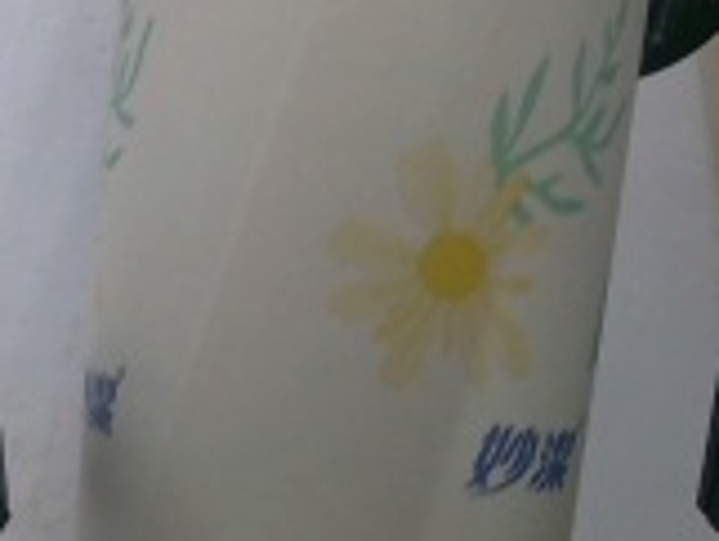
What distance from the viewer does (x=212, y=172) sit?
0.08 metres

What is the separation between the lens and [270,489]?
0.08m

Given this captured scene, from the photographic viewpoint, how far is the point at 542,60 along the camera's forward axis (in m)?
0.09

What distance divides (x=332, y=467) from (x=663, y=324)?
0.491 ft

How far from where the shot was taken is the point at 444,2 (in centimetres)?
8.1

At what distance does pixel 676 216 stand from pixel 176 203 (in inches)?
6.79

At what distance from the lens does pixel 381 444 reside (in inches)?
3.22

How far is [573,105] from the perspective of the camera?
3.44 inches

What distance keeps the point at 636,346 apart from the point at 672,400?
0.045 feet

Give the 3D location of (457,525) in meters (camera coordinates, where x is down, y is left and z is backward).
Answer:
(0.022, -0.008, -0.084)

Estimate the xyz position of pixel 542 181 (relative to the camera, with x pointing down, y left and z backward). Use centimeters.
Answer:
(-0.7, -1.5, -8.6)

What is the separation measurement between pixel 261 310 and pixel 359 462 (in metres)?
0.01

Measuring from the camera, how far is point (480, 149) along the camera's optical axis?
8.3 cm

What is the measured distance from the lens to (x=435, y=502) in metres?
0.08

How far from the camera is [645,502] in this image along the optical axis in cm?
19.2

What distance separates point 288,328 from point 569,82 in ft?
0.11

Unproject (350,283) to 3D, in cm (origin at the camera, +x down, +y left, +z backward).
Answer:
(0.1, 0.1, -8.1)

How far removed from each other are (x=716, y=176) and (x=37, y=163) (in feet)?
0.53
